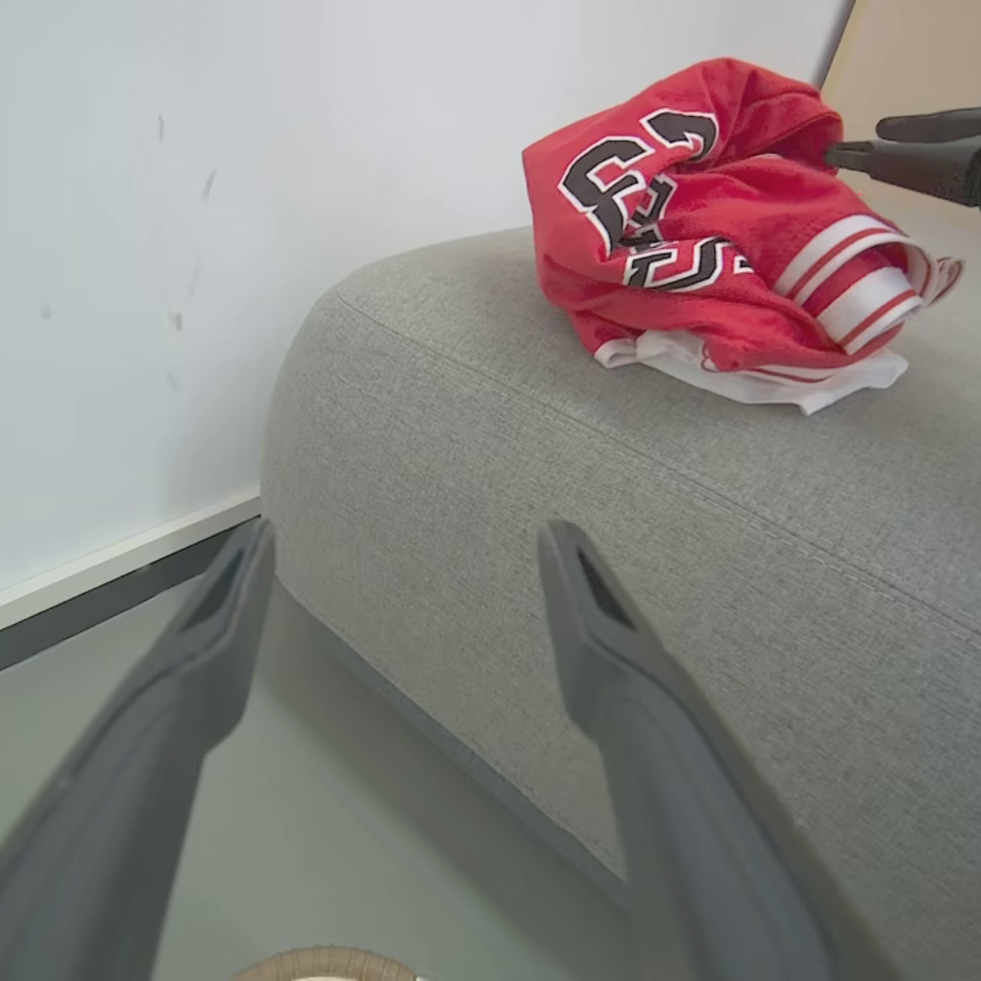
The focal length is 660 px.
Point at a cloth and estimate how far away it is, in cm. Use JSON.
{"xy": [706, 236], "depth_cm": 28.4}
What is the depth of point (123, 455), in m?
0.506
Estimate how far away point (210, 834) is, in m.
0.439
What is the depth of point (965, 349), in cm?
37.9
